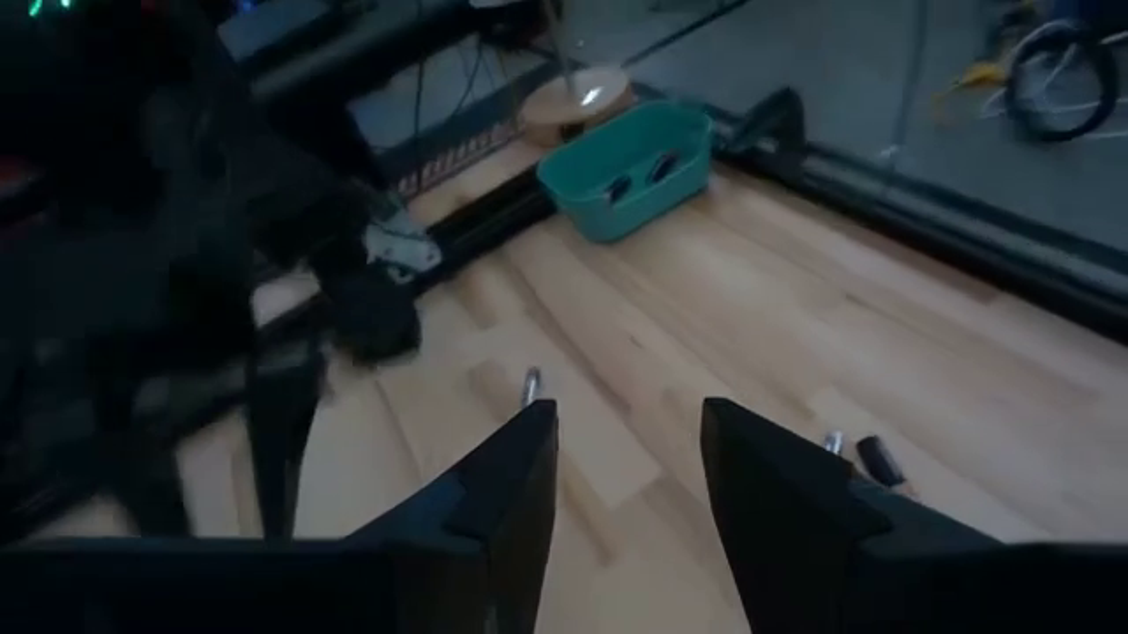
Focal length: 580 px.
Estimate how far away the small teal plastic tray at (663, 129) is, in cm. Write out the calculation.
Real size: about 16.2 cm
Edges: (561, 209), (710, 123)
Size in the image = sqrt((710 - 561)^2 + (209 - 123)^2) = 172 px
Distance = focal length * real size / size in the image = 580 * 16.2 / 172 = 54.6 cm
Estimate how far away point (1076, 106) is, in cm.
164.4
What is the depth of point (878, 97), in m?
2.041
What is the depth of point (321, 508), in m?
0.414
